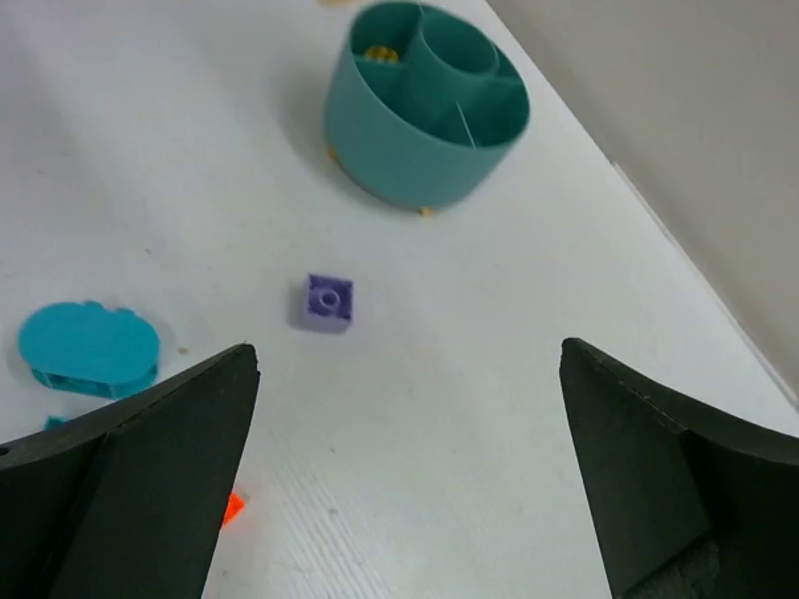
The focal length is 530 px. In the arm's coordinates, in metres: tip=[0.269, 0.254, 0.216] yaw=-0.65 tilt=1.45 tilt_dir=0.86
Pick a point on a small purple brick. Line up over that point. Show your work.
Small purple brick: at (327, 297)
Where the gripper would land: (277, 483)
Gap right in the picture ≈ 0.013 m
Gap up in the picture ≈ 0.114 m
Picture right, in the arm's axes = (cos(yaw), sin(yaw)) = (cos(-0.65), sin(-0.65)) = (0.796, -0.605)
Picture up, in the arm's axes = (-sin(yaw), cos(yaw)) = (0.605, 0.796)
Move = gap right · picture right + gap up · picture up = 0.013 · (0.796, -0.605) + 0.114 · (0.605, 0.796) = (0.079, 0.083) m
New position = tip + move = (0.269, 0.254) + (0.079, 0.083) = (0.348, 0.337) m
Distance to move = √(0.079² + 0.083²) = 0.115 m
Lined up before the move (within 0.02 m)? 0.115 ≥ 0.02, so no
